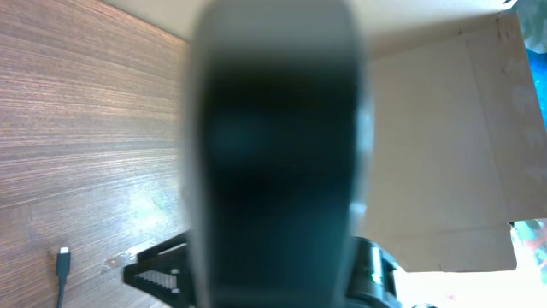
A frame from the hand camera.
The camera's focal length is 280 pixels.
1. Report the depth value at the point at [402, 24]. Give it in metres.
Roughly 0.784 m.
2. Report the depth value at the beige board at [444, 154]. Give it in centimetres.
Looks like 93.8 cm.
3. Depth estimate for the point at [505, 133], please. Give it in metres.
It's about 0.871 m away.
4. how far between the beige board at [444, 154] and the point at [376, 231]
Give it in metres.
Around 0.363 m, point to point.
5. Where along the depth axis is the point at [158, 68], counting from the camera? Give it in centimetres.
I'd say 49.7 cm.
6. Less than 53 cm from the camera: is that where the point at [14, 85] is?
yes
